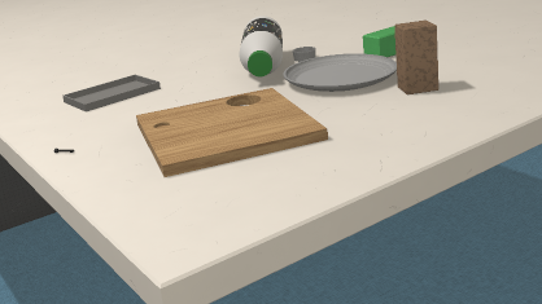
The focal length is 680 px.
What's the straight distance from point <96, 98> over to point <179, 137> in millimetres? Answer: 233
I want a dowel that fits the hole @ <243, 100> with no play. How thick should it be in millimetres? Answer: 39
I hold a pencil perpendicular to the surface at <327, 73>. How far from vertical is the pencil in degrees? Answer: 1
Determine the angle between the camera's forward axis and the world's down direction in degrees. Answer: 68
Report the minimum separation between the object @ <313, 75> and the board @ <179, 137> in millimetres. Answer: 25
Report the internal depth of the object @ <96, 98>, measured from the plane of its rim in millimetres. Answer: 8
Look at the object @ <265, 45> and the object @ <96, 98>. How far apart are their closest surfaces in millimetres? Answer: 105
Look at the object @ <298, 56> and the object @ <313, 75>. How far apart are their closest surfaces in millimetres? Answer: 33
